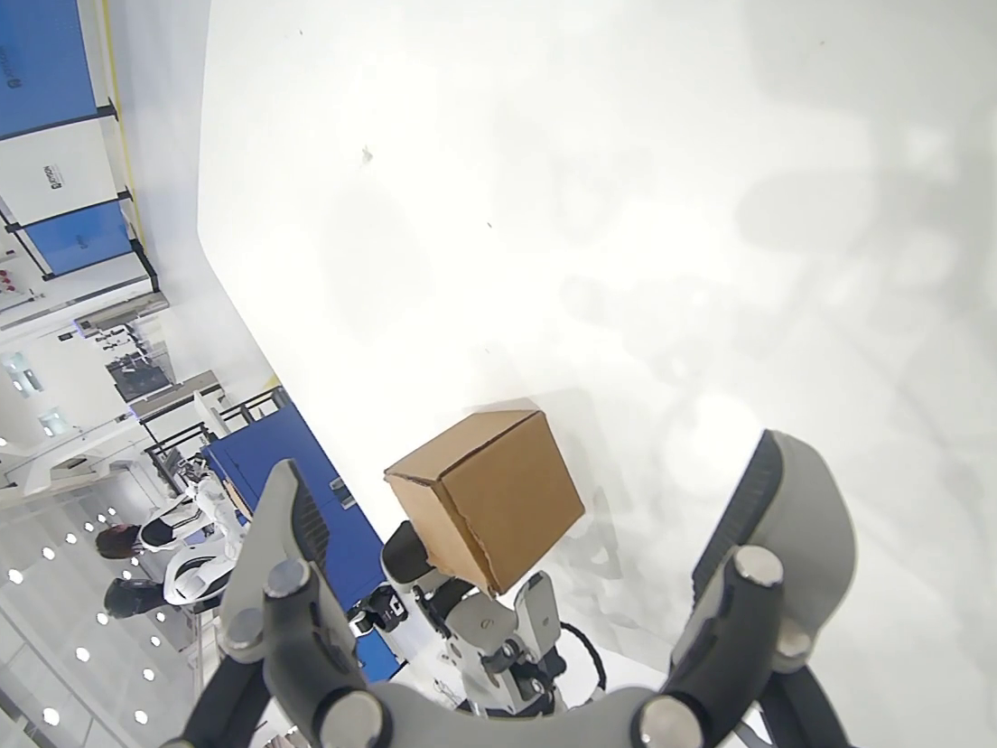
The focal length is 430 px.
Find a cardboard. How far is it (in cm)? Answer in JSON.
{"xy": [489, 496], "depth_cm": 24.3}
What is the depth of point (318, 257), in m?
0.37
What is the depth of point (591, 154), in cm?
16.8
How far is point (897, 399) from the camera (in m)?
0.14
